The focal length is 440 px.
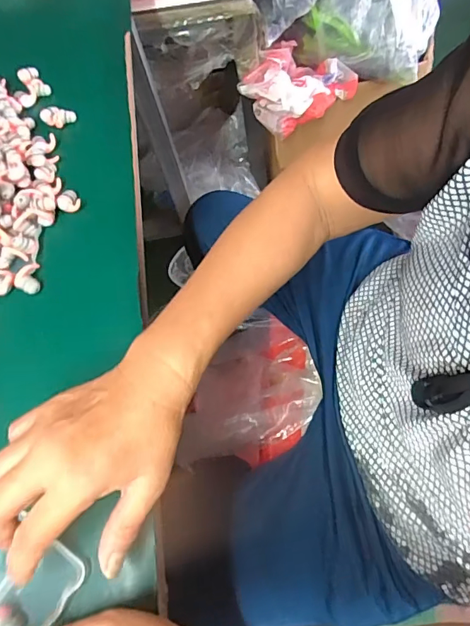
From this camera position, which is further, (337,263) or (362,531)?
(337,263)

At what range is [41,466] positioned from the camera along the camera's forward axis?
0.876 ft

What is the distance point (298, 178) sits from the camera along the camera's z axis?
1.096ft

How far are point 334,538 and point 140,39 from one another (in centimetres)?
77.6

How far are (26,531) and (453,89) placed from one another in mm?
347

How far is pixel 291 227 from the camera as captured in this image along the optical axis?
1.077 ft

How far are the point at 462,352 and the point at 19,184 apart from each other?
0.407 meters

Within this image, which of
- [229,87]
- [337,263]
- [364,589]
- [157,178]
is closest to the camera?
[364,589]

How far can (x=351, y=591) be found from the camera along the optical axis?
411 mm

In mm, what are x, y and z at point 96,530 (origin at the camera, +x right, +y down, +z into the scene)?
(-92, 147, 329)

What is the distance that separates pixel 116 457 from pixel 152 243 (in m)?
0.923

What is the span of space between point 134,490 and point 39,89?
1.437 feet

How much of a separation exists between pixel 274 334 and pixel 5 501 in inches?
15.71

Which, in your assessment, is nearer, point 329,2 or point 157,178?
point 329,2

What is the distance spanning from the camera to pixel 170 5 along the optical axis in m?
0.681

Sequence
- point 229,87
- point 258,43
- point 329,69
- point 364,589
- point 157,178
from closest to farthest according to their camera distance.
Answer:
point 364,589 < point 258,43 < point 329,69 < point 157,178 < point 229,87

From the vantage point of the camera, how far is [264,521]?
17.84 inches

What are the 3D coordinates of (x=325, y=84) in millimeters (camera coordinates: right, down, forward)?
(180, -459, 821)

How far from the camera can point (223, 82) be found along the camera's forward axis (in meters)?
1.374

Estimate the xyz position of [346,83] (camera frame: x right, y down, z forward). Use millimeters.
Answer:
(226, -469, 832)

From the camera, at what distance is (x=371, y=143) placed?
293 millimetres

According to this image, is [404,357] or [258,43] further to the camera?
[258,43]

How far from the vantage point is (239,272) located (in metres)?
0.319
